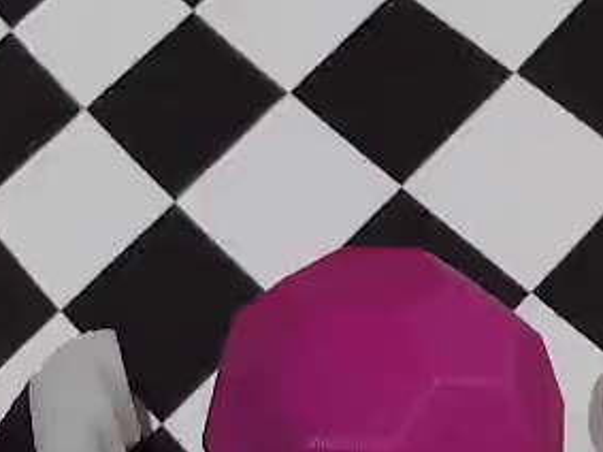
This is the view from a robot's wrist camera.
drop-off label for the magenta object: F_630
What's the z-distance of the pink ball at (386, 436) from the camera?

9.4cm

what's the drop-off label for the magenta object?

F_630

What's the distance to the spot at (165, 9) from the camera position?

15.6cm

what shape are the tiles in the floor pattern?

squares, like a checkerboard

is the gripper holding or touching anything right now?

it's hard to tell, but a faceted magenta object sits between the pale parts at the edges.

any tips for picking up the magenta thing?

grip opposite sides evenly so it doesn't roll

